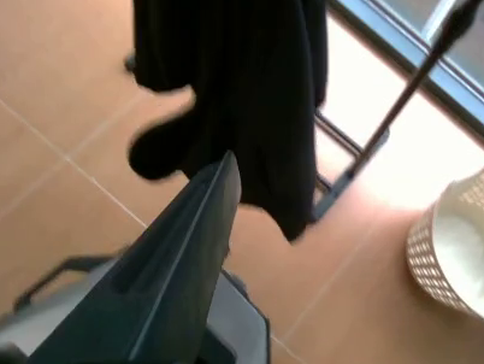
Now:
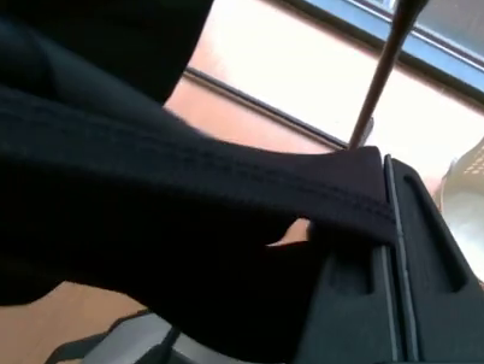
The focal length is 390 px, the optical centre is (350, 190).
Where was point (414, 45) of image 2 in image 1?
[442, 76]
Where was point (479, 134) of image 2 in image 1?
[481, 165]
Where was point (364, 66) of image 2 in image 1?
[393, 84]
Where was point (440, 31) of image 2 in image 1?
[466, 70]
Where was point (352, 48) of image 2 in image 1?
[386, 66]
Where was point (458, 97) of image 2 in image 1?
[469, 131]
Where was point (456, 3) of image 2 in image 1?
out of view
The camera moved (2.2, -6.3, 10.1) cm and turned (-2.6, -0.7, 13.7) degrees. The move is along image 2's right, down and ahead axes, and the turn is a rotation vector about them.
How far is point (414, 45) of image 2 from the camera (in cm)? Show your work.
In image 1: (442, 76)
Lens distortion: small
With the camera's turn undone = (442, 76) rotated by (2.6, 0.7, -13.7) degrees = (416, 37)
Parallax in y = 37 - 45 = -8 px, too small to triangulate
Depth ~ 122.6 cm
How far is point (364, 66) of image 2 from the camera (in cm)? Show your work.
In image 1: (393, 84)
Lens distortion: small
With the camera's turn undone = (393, 84) rotated by (2.6, 0.7, -13.7) degrees = (370, 57)
Parallax in y = 57 - 66 = -9 px, too small to triangulate
Depth ~ 124.8 cm
